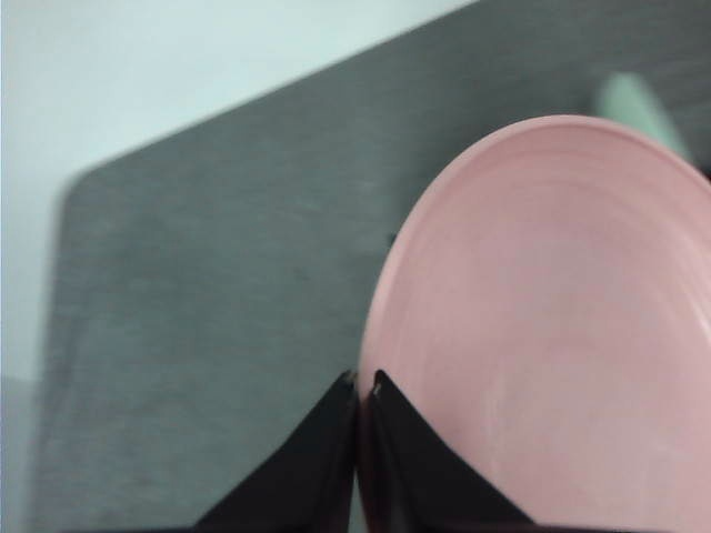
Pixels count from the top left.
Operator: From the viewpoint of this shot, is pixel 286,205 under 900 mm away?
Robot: Yes
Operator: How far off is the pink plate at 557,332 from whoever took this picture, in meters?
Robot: About 0.161 m
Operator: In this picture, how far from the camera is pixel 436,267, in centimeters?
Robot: About 14.6 cm
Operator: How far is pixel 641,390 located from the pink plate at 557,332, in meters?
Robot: About 0.038 m
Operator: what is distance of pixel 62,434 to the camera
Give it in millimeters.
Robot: About 574 mm
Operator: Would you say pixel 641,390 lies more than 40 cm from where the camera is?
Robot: No
